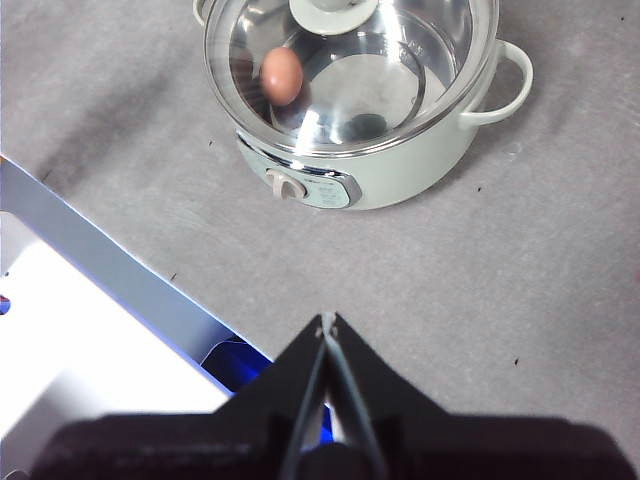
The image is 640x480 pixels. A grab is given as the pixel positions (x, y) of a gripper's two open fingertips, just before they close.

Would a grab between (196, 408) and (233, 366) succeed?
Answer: No

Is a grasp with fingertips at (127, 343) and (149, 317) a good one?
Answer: No

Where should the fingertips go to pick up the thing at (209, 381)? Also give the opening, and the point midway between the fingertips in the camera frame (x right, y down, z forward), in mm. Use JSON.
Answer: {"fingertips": [[166, 357], [184, 334]], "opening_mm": 29, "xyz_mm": [-154, 109, 457]}

